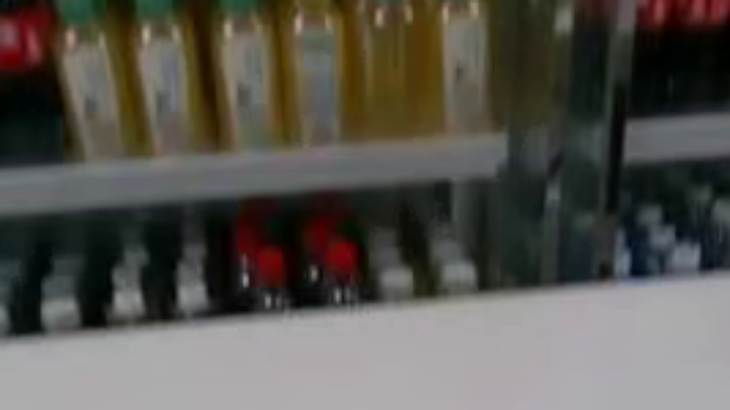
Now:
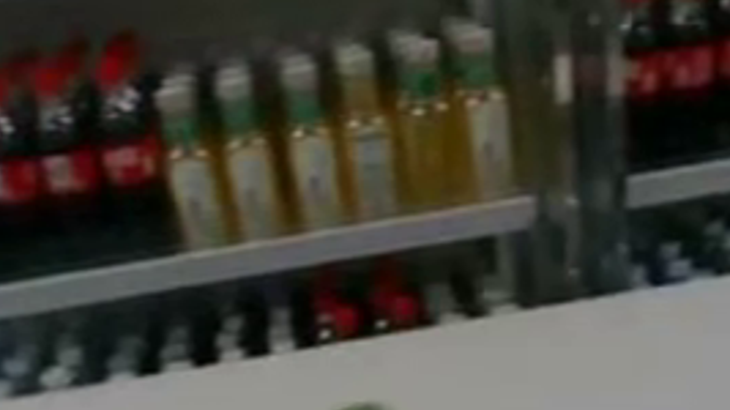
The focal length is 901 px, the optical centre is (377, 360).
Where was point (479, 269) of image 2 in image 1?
[432, 214]
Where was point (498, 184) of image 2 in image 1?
[469, 117]
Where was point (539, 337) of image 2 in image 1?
[555, 337]
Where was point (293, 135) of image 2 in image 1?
[222, 30]
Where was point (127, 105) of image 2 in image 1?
out of view
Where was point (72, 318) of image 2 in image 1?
out of view
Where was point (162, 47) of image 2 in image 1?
out of view
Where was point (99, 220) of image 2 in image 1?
out of view
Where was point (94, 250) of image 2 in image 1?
out of view
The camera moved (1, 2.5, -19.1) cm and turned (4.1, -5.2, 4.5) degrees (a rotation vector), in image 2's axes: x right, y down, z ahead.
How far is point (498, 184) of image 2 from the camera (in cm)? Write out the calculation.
Same point in image 1: (469, 117)
Lens distortion: small
With the camera's turn undone = (469, 117) rotated by (-4.1, 5.2, -4.5) degrees = (533, 173)
Parallax in x = 533 - 498 = 35 px
Pixels from centre = 533 - 377 = 156 px
Depth = (focal length * move right - pixels from centre * move ahead) / parallax = (901 * 1 - 156 * (-19.1)) / 35 = (901 - (-2979.6)) / 35 = 3880.6 / 35 = 110.9 cm
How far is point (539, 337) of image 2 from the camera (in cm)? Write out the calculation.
Same point in image 1: (555, 337)
Lens distortion: small
With the camera's turn undone = (555, 337) rotated by (-4.1, 5.2, -4.5) degrees = (642, 384)
Parallax in x = 642 - 539 = 103 px
Pixels from centre = 642 - 377 = 265 px
Depth = (focal length * move right - pixels from centre * move ahead) / parallax = (901 * 1 - 265 * (-19.1)) / 103 = (901 - (-5061.5)) / 103 = 5962.5 / 103 = 57.9 cm
